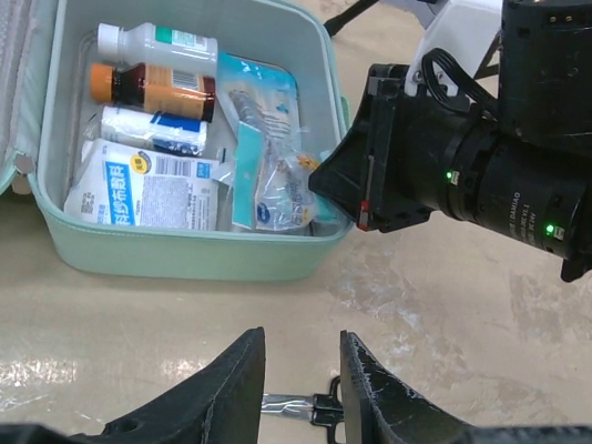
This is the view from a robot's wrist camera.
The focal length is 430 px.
Q: how far forward must the claw go to be level with the white bottle at (149, 43)
Report lengths in cm. Round it. Write numbers in words.
A: thirty-one centimetres
Q: How far must you still advance to be level with the small scissors (cm)? Round it. Write numbers in words.
A: seven centimetres
Q: How much more forward travel do the fingers need to be level with the brown bottle at (159, 89) (cm)? Round it. Write numbers in words.
A: twenty-seven centimetres
Q: The orange cap closer than 70 centimetres to the fingertips? Return a boolean.
A: true
Q: How should I move, left or right, to get my gripper in line with the brown bottle at (159, 89)?
A: left
Q: The gripper must shift which way to line up with the white bottle at (149, 43), left or right?
A: left
